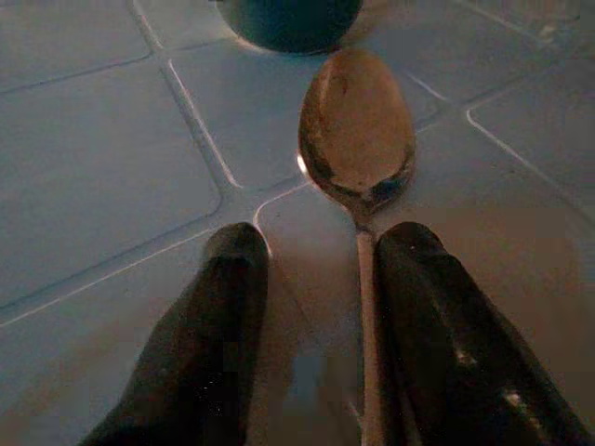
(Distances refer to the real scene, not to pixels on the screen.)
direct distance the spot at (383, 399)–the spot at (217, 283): 45 mm
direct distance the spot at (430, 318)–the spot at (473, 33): 187 mm
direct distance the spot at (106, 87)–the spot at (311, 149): 91 mm
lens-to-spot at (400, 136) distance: 127 mm
